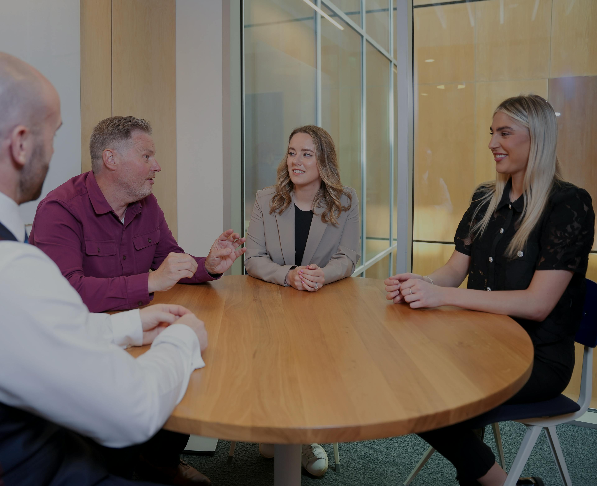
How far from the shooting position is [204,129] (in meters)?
3.58

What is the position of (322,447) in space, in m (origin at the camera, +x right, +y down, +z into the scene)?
(0.13, 1.07, 2.51)

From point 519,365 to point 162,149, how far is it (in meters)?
2.90

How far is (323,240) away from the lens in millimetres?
2496

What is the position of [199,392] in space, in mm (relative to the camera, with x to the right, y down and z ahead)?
(-216, 327, 1045)

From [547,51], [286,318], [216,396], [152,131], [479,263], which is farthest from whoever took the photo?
[152,131]

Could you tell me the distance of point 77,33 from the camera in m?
2.70

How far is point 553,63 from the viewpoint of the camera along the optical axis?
9.27 feet

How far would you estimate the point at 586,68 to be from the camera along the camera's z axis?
2.77 meters

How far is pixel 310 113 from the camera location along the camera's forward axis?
13.0 ft

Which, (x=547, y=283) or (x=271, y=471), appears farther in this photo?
(x=271, y=471)

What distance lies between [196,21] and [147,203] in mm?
1905

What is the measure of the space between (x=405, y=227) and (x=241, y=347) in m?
2.19

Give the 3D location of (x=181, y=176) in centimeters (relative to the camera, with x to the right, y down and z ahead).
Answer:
(-89, -51, 365)

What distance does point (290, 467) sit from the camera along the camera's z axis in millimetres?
1598

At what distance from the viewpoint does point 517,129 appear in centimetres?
196

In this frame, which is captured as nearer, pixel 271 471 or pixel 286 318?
pixel 286 318

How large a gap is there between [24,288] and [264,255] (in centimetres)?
167

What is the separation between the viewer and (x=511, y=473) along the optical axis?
151 centimetres

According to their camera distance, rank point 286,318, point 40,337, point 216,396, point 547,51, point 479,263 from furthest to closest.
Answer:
point 547,51 > point 479,263 > point 286,318 > point 216,396 > point 40,337

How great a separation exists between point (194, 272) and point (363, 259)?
9.96ft

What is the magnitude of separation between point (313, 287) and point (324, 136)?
0.99 meters

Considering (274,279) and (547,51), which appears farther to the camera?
(547,51)
